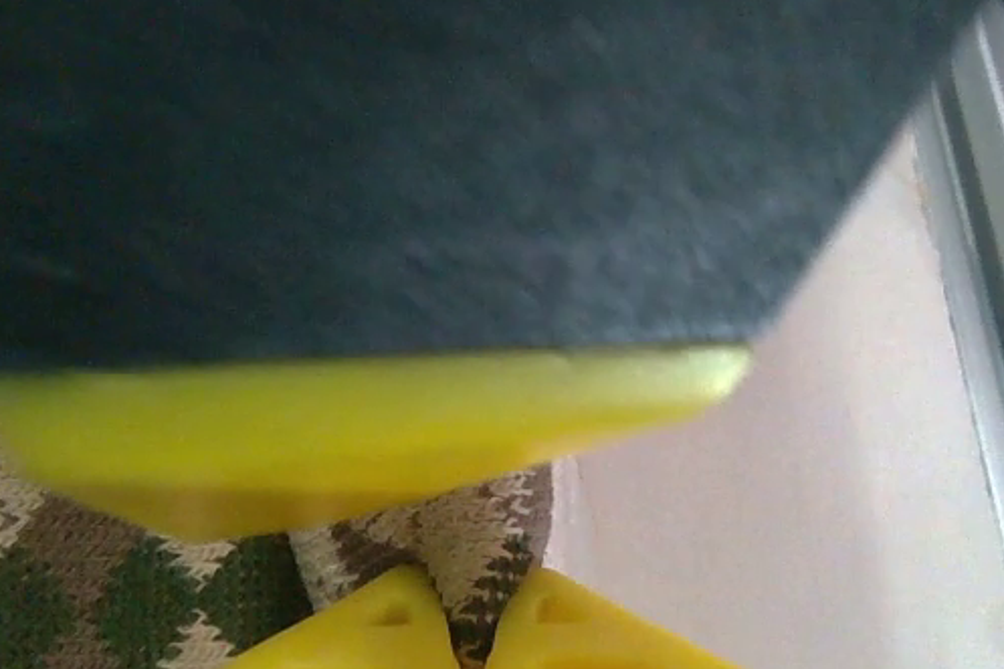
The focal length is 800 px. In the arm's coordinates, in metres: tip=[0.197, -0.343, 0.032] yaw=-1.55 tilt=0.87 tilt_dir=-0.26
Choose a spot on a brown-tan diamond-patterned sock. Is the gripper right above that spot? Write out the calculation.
Brown-tan diamond-patterned sock: pixel (477, 538)
Spot straight below the gripper: (445, 622)
Error right in the picture ≈ -0.004 m
Error up in the picture ≈ 0.008 m
Picture right, in the arm's axes = (cos(yaw), sin(yaw)) = (cos(-1.55), sin(-1.55)) = (0.021, -1.000)
Picture up, in the arm's axes = (-sin(yaw), cos(yaw)) = (1.000, 0.021)
Move = error right × picture right + error up × picture up = -0.004 × (0.021, -1.000) + 0.008 × (1.000, 0.021) = (0.008, 0.004) m
Target = tip + move = (0.197, -0.343) + (0.008, 0.004) = (0.205, -0.339) m
Distance to move = √(0.008² + 0.004²) = 0.009 m
Lined up (within 0.02 m)? 0.009 < 0.02, so yes
